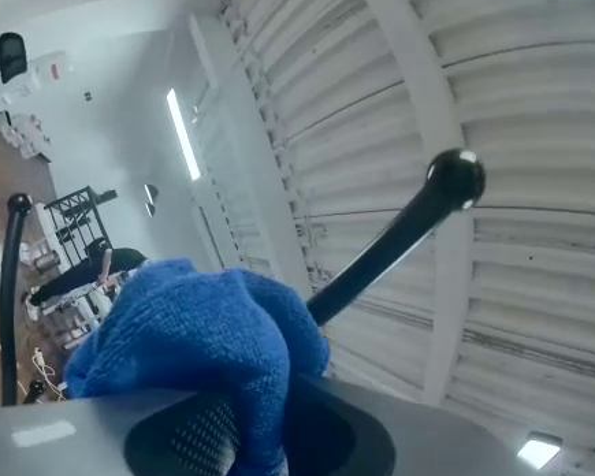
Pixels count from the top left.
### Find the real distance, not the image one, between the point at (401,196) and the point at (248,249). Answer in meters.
2.62 meters.

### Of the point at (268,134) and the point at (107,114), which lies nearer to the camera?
The point at (268,134).

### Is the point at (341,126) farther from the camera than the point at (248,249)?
No.

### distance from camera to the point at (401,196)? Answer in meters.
1.33 meters.

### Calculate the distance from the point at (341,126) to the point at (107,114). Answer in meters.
3.94 meters.

